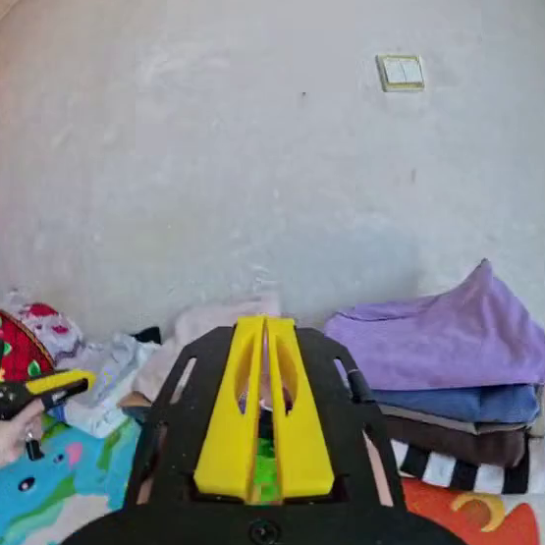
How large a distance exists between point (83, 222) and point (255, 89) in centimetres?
71.3

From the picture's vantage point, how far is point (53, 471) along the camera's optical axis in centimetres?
37.6

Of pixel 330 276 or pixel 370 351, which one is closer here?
pixel 370 351

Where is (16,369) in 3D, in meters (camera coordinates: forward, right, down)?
(0.656, -0.878, 0.288)

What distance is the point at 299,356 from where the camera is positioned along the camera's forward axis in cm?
9.0

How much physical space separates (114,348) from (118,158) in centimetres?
60.6

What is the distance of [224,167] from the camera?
0.70 meters

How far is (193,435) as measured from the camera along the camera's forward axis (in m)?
0.06

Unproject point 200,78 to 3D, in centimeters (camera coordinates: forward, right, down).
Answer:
(65.1, -18.5, -53.4)

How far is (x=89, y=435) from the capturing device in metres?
0.50

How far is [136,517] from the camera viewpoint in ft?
0.12

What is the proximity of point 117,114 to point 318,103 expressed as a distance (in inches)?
23.81

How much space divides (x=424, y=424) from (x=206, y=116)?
0.82 metres

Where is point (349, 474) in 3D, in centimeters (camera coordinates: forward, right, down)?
(5.3, 1.9, 4.7)

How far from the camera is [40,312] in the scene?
34.29 inches

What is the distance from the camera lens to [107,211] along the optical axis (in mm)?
817

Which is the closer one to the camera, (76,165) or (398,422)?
(398,422)

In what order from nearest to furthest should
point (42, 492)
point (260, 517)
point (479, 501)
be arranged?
1. point (260, 517)
2. point (479, 501)
3. point (42, 492)

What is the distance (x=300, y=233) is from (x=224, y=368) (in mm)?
631

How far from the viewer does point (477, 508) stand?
222 millimetres

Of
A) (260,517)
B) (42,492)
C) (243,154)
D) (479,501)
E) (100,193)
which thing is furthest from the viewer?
(100,193)

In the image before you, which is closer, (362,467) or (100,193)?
(362,467)

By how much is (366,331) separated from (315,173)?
389 millimetres
